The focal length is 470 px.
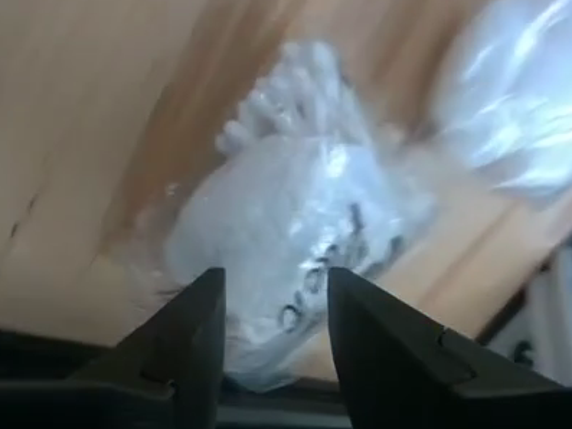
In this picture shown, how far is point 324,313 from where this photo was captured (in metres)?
0.12

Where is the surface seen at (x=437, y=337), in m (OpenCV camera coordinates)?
(0.023, 0.019, 0.074)

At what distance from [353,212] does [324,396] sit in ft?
0.40

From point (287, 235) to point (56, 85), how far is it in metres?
0.06

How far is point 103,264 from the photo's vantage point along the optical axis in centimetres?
12.3

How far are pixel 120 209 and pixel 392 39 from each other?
8.6cm

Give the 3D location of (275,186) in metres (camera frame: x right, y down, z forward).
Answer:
(-0.003, -0.007, 0.112)

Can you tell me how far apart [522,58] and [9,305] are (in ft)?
0.50

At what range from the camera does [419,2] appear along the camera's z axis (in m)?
0.13

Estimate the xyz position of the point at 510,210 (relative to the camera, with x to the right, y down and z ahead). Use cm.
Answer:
(9.6, -0.2, 21.1)

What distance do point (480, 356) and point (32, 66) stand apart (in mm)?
96

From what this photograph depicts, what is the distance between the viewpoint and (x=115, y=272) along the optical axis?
0.412ft

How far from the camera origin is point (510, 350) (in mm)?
249

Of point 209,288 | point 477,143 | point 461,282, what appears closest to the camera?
point 209,288

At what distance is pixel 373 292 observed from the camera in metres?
0.09

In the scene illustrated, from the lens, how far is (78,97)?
0.10 meters

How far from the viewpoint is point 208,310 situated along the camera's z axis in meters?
0.08

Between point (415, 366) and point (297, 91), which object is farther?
point (297, 91)

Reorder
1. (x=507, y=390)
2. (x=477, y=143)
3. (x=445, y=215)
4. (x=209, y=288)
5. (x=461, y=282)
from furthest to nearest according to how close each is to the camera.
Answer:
1. (x=461, y=282)
2. (x=445, y=215)
3. (x=477, y=143)
4. (x=209, y=288)
5. (x=507, y=390)

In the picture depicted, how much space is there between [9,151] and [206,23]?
0.05m

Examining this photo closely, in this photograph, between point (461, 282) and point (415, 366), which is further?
point (461, 282)

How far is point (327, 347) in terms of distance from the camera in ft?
0.66
